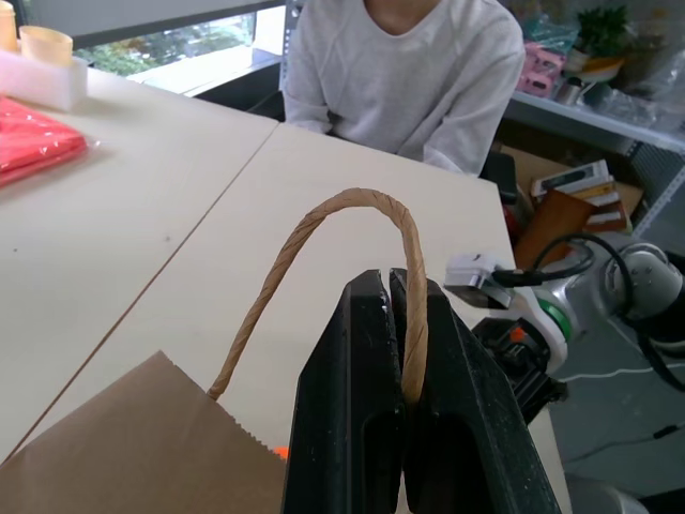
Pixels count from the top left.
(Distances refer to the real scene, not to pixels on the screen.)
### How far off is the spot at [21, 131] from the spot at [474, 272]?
About 0.507 metres

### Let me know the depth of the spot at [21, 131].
About 0.467 metres

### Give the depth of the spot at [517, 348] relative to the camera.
About 0.293 metres

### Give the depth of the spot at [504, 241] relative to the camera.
About 0.613 metres

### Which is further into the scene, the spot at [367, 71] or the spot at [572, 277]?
The spot at [367, 71]

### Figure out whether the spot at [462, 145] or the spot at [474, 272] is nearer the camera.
The spot at [474, 272]

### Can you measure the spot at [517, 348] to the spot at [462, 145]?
About 0.611 metres

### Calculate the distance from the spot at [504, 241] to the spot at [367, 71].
About 0.455 metres

